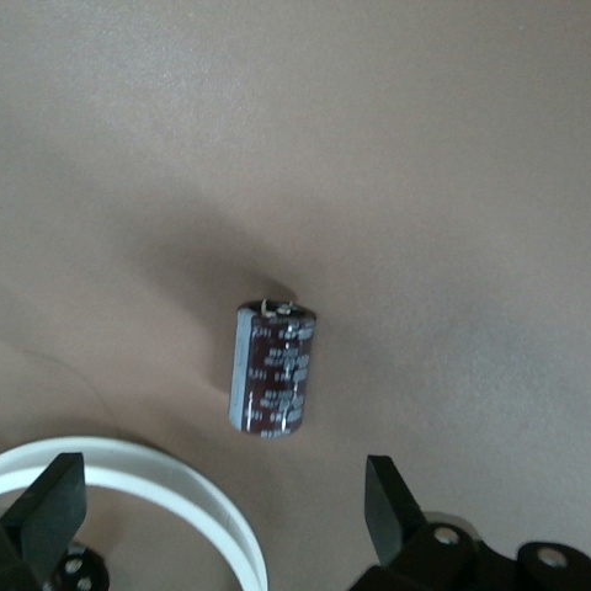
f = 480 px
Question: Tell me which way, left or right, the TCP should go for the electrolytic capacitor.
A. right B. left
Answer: A

